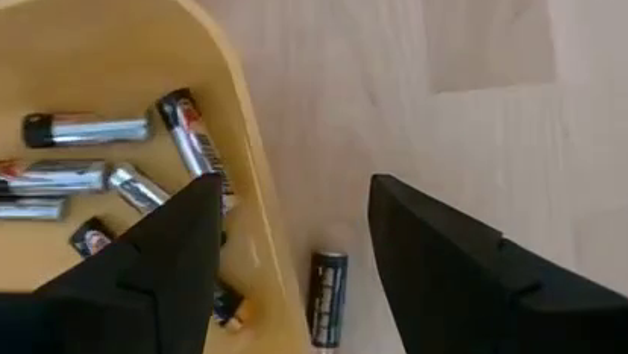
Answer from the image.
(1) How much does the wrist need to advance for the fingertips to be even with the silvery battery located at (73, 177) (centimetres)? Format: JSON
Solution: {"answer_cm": 6.8}
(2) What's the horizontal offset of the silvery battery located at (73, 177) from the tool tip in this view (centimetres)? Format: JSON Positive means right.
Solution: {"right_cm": -7.9}
